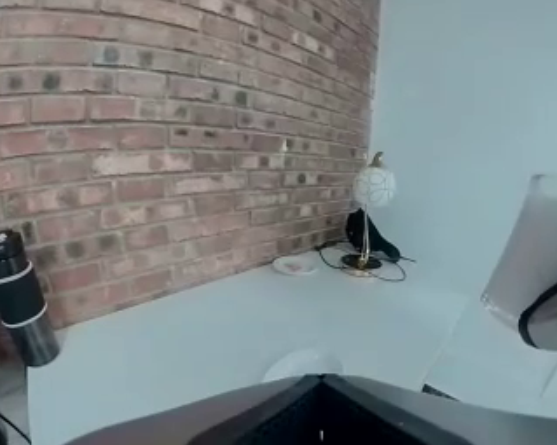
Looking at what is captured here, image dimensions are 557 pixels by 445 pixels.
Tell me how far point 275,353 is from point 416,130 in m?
1.021

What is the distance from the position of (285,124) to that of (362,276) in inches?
21.71

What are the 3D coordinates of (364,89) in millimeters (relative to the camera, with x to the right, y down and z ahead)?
(355, -588, 1061)

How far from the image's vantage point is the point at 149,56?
53.0cm

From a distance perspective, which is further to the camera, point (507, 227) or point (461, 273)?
point (461, 273)

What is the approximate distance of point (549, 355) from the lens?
623 mm

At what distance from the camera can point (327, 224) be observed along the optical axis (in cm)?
108.4

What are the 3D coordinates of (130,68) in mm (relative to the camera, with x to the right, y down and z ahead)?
(-324, -331, 511)

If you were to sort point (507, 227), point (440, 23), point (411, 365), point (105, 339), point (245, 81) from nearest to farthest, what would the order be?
point (411, 365) → point (105, 339) → point (245, 81) → point (507, 227) → point (440, 23)

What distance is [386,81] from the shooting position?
1062mm

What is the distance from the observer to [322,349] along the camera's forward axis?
0.481 metres

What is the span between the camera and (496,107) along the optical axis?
75.6cm

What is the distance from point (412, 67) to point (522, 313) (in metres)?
1.223

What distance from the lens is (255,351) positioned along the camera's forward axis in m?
0.482

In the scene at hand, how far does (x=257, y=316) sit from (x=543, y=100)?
1.190 m

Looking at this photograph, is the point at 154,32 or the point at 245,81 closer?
the point at 154,32

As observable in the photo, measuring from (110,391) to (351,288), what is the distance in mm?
640

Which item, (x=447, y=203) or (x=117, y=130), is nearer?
(x=117, y=130)

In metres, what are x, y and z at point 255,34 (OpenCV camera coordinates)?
(-0.077, -0.532, 0.681)

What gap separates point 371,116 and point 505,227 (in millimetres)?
752

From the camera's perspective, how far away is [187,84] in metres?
0.605

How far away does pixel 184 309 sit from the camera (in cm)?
61.6

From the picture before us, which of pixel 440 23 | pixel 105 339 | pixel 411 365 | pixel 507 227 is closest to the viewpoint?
pixel 411 365
